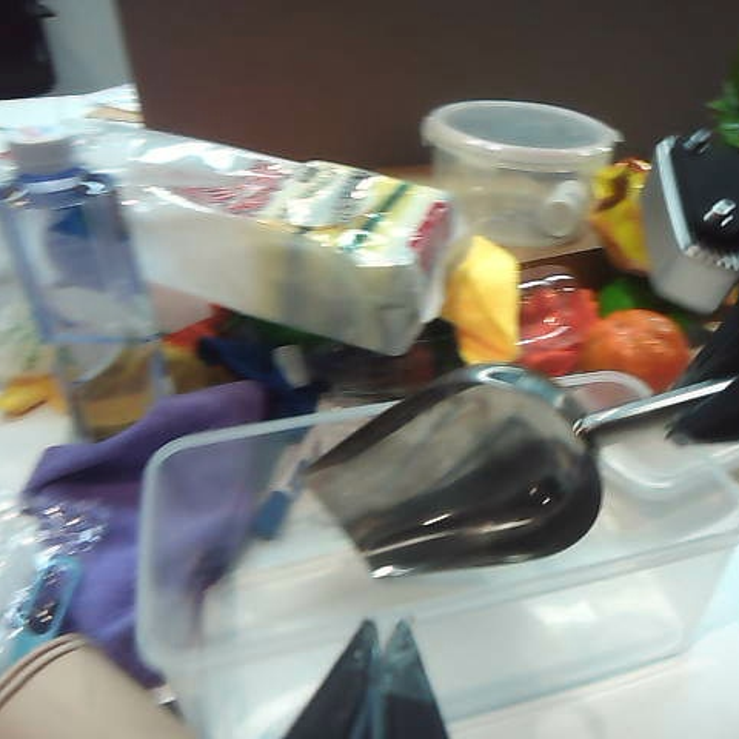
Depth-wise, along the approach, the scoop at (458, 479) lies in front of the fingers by 232 millimetres.
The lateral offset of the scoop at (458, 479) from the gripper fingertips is 9 millimetres right.
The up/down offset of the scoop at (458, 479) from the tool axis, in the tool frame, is 151 millimetres down.
